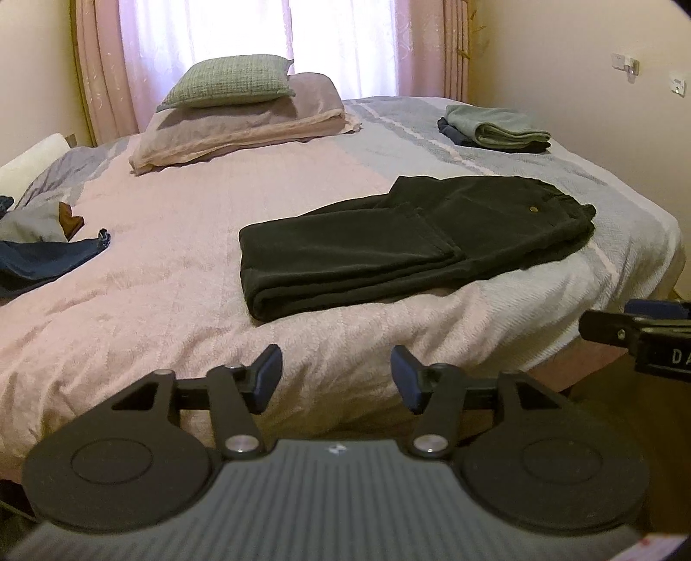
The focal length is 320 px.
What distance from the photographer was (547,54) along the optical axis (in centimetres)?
128.0

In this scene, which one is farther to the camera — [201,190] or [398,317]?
[201,190]

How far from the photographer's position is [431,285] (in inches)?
14.10

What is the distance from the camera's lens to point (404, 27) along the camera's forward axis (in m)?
1.585

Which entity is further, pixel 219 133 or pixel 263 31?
pixel 263 31

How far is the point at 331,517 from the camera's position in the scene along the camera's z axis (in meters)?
0.041

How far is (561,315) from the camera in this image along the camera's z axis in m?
0.351

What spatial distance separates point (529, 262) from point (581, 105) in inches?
65.55

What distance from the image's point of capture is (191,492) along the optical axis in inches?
1.69

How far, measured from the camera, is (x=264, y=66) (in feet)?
2.782

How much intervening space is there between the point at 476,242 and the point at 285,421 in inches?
13.05

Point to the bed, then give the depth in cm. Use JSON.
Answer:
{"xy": [173, 302], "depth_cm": 37.6}

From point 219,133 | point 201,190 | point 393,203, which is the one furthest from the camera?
point 219,133

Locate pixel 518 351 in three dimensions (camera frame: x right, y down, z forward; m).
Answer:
(0.220, 0.100, 0.351)

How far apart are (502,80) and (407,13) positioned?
76.6cm

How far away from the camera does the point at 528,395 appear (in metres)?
0.078

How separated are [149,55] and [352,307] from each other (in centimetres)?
201.3

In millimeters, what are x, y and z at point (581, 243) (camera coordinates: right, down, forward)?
(400, -48, 426)
